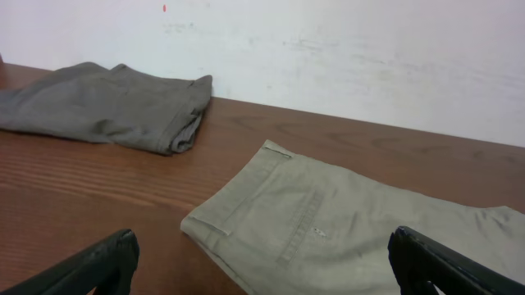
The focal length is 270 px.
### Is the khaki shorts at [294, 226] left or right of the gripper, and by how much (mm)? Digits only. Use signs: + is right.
36

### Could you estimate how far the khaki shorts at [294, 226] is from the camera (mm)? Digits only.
318

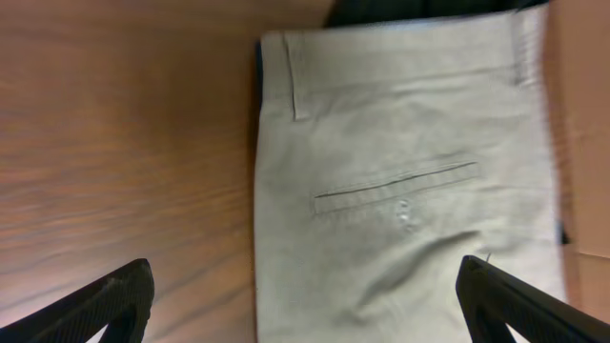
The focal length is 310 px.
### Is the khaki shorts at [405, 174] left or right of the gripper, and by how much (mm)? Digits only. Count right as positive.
72

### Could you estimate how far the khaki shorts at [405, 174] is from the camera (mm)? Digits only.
218

